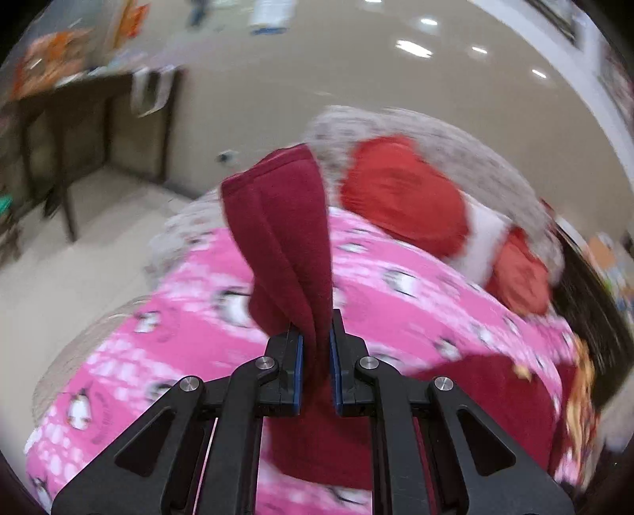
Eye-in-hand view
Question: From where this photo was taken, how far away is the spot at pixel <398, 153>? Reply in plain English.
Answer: Approximately 68.1 centimetres.

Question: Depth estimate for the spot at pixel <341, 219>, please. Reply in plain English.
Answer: Close to 56.0 centimetres.

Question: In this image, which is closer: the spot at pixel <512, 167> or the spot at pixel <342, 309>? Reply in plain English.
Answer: The spot at pixel <342, 309> is nearer the lens.

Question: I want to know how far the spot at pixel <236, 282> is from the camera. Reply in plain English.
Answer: Around 28.4 centimetres.

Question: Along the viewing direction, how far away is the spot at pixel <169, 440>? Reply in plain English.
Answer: Estimated at 4.0 centimetres.

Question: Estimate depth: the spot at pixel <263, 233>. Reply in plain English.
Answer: Its depth is about 8.1 centimetres.

